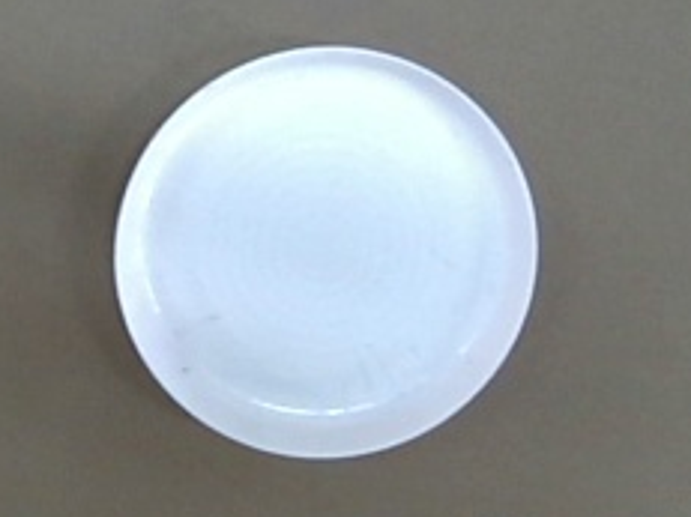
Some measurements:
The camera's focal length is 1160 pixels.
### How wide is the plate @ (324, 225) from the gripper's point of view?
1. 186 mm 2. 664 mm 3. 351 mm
1

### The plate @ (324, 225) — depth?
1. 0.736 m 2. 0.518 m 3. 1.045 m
2

